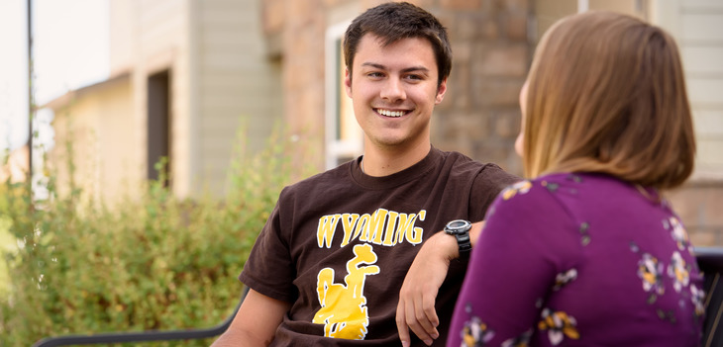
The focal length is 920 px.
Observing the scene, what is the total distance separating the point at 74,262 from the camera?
503 centimetres

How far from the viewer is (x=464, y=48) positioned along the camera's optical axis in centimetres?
647

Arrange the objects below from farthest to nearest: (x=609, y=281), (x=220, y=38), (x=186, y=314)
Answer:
(x=220, y=38) → (x=186, y=314) → (x=609, y=281)

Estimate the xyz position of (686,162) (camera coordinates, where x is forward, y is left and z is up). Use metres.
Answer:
(1.58, -0.56, 0.02)

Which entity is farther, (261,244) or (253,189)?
(253,189)

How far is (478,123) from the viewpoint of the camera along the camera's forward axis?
6.48 metres

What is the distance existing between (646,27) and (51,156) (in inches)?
183

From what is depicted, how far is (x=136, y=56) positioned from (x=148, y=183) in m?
7.92

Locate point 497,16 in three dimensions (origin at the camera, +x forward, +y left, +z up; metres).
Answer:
(6.54, -0.96, 1.11)

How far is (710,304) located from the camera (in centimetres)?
203

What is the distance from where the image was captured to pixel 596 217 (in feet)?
4.84

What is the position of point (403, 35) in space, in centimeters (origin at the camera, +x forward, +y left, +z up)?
(253, -12, 38)

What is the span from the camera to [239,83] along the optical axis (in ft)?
37.7

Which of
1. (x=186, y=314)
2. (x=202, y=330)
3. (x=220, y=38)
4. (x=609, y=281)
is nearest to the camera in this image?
(x=609, y=281)

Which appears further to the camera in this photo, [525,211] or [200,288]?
[200,288]

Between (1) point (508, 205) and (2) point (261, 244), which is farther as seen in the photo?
(2) point (261, 244)

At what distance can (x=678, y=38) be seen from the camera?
5.80 metres

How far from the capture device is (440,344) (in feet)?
7.39

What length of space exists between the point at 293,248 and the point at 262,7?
356 inches

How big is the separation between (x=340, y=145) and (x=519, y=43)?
2.63 metres

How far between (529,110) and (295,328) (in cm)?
116

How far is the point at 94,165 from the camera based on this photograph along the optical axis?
553cm

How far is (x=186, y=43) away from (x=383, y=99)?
914 centimetres
